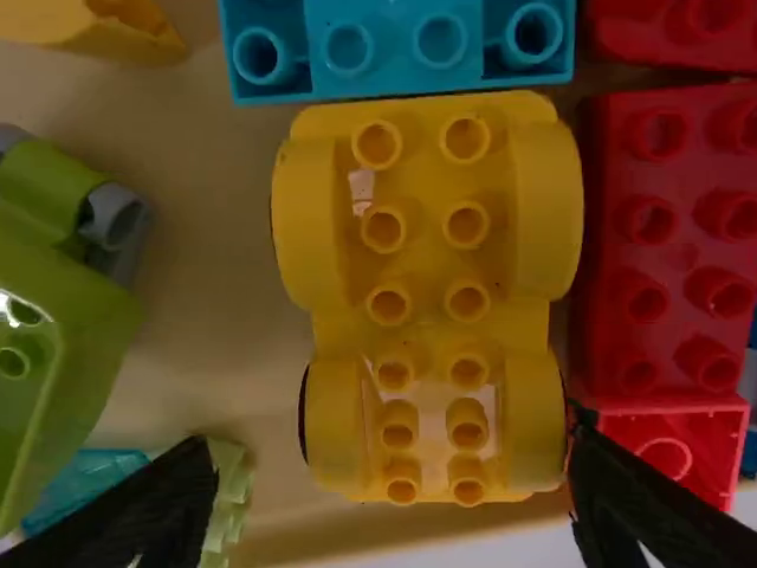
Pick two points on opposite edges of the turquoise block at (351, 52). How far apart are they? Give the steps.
Physical size ≈ 6.4 cm
Edges: (225, 52), (574, 52)
Size in the image = 574 − 225 = 349 px
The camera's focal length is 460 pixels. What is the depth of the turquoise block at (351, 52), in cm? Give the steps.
Depth = focal length × physical size / size in the image = 460 × 6.4 / 349 = 8.4 cm
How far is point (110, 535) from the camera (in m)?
0.061
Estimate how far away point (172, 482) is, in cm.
7.6
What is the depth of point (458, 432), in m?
0.102
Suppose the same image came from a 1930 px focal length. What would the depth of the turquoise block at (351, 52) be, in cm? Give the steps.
Depth = focal length × physical size / size in the image = 1930 × 6.4 / 349 = 35.4 cm
